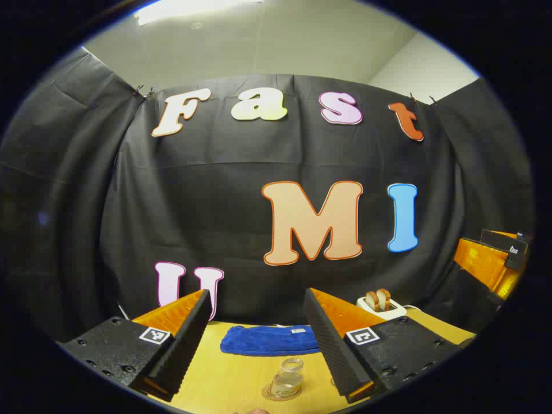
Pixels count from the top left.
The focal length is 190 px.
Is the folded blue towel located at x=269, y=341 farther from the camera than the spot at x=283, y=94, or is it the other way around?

the spot at x=283, y=94

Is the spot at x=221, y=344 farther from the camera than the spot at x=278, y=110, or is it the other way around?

the spot at x=278, y=110

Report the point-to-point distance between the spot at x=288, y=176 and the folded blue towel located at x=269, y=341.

approx. 629mm

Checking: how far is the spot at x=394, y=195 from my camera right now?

approx. 608mm

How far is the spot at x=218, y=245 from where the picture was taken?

approx. 588mm

